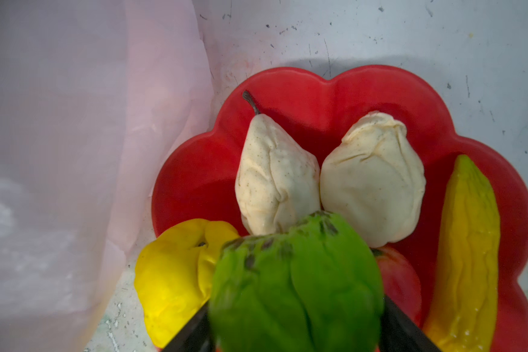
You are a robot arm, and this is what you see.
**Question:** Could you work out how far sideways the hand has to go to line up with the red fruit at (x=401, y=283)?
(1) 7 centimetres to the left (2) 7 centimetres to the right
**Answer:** 2

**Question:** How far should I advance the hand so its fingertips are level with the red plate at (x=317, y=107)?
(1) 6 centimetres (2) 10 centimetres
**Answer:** 2

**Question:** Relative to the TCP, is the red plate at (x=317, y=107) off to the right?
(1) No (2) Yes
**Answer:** 2

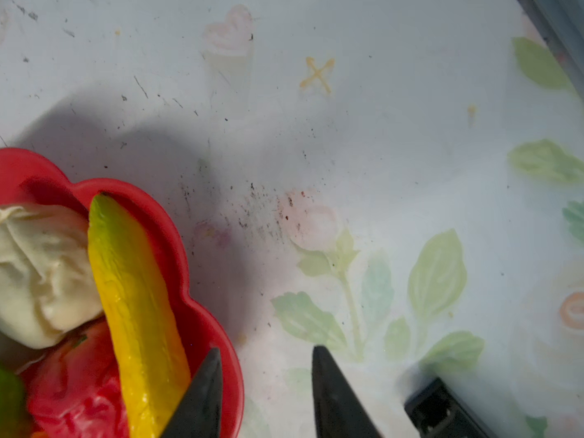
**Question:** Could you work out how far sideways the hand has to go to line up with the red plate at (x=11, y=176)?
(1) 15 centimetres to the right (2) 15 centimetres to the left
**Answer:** 2

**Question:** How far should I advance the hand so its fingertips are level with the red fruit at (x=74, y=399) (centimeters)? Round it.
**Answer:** 2 centimetres

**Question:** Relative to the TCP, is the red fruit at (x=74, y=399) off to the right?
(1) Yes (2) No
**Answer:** 2

